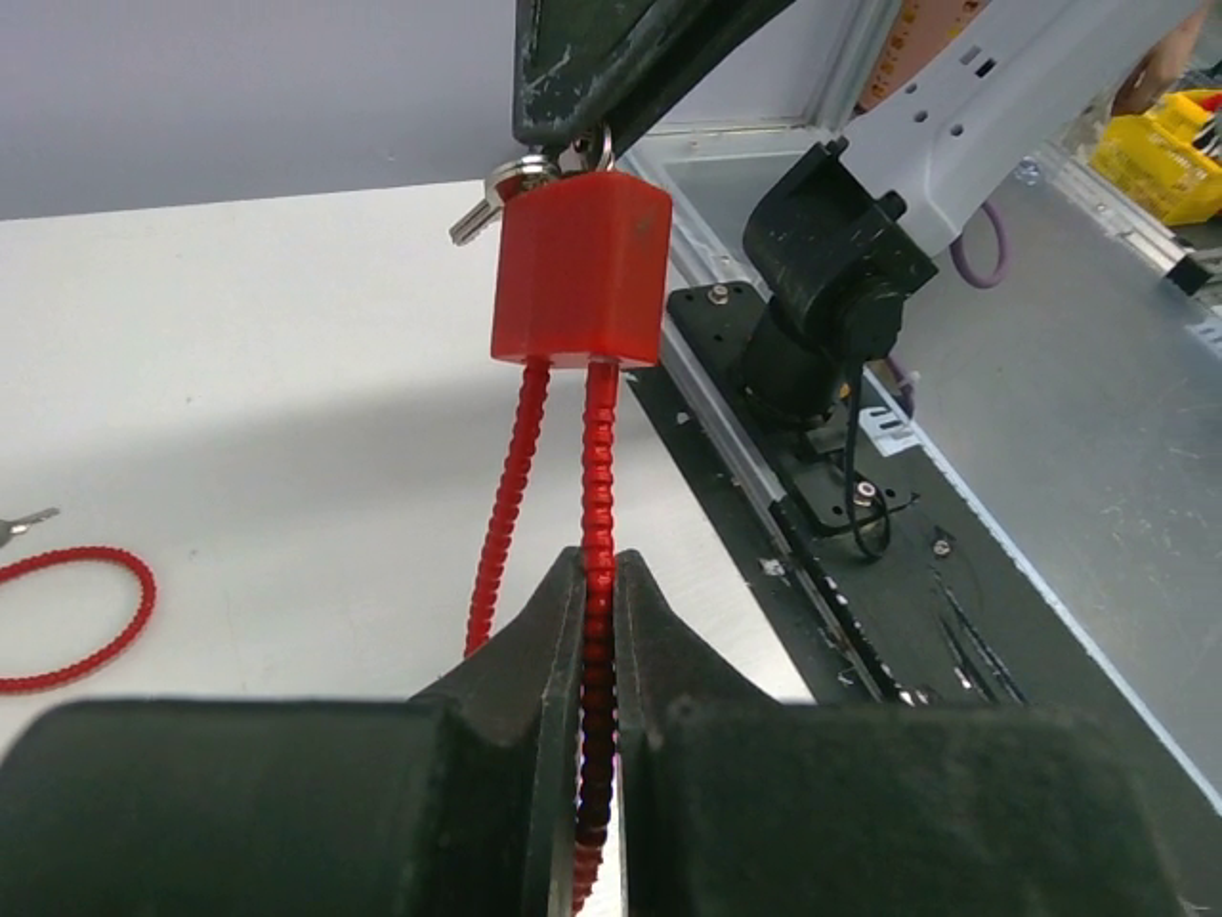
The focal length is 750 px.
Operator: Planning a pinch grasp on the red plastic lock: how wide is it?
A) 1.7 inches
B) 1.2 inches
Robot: B
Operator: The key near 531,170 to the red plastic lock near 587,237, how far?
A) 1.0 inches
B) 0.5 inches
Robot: A
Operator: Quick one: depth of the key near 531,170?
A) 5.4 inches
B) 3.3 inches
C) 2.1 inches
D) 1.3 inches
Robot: A
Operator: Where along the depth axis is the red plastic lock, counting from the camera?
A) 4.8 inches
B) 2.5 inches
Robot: A
